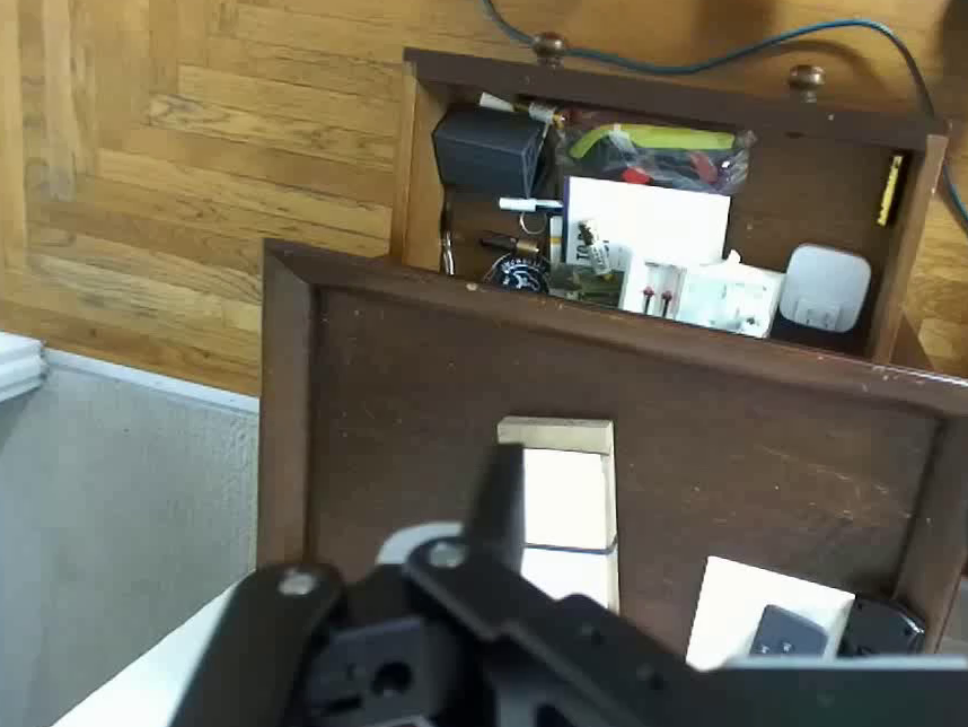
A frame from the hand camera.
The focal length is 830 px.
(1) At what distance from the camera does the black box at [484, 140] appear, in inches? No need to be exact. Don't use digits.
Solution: Twenty-five inches
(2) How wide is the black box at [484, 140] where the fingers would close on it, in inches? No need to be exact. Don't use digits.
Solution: Three inches
